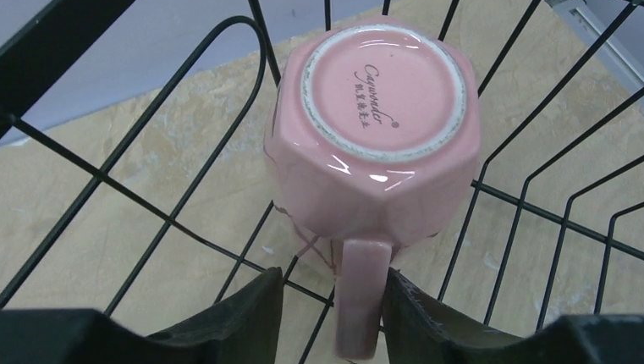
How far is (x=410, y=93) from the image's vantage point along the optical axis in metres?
0.10

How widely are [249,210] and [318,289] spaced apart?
64 millimetres

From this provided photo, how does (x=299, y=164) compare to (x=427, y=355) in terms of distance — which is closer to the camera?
(x=427, y=355)

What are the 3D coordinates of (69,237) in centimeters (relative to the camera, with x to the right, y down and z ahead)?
(-15.4, 3.4, 22.8)

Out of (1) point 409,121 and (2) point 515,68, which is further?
(2) point 515,68

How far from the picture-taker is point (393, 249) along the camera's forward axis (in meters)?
0.12

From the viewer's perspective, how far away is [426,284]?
0.21 meters

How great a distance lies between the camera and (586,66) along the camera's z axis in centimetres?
27.1

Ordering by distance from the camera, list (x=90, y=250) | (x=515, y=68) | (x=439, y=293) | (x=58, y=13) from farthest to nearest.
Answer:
1. (x=515, y=68)
2. (x=90, y=250)
3. (x=439, y=293)
4. (x=58, y=13)

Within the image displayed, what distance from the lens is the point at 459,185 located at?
10.6 centimetres

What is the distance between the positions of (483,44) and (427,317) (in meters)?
0.26

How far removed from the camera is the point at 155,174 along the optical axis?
24.1cm

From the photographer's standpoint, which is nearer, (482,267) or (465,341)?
(465,341)

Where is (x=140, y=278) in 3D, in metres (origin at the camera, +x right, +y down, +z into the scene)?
(-0.105, 0.056, 0.216)

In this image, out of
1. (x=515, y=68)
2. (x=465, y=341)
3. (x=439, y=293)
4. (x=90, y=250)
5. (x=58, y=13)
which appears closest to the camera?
(x=465, y=341)

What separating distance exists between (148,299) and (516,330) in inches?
8.18

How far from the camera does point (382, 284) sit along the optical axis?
120mm

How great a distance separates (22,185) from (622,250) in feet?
1.25

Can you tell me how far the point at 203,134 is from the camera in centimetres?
25.1

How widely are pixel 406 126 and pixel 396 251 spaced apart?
4.2cm

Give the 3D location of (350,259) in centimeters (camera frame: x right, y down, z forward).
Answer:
(0.9, 2.5, 11.6)

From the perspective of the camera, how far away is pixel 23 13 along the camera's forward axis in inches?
11.60

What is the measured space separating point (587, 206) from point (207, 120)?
10.17 inches
